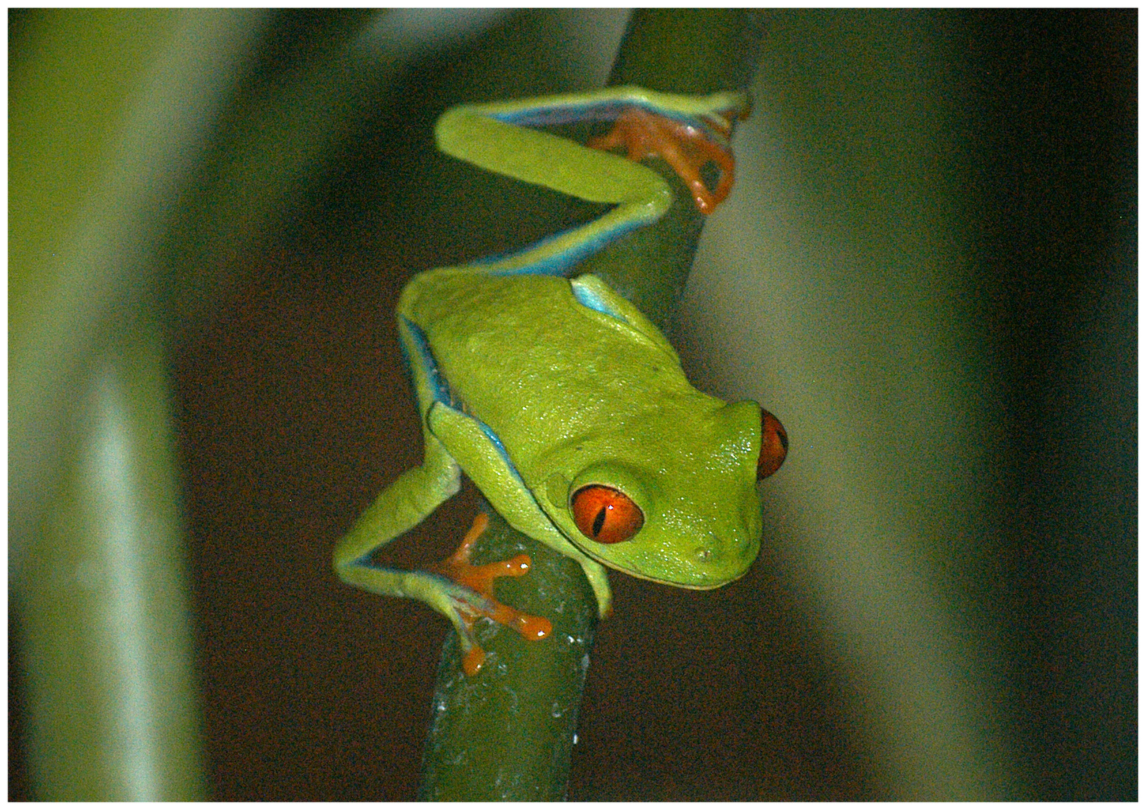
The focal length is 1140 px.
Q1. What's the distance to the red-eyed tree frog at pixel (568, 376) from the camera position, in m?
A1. about 0.113 m

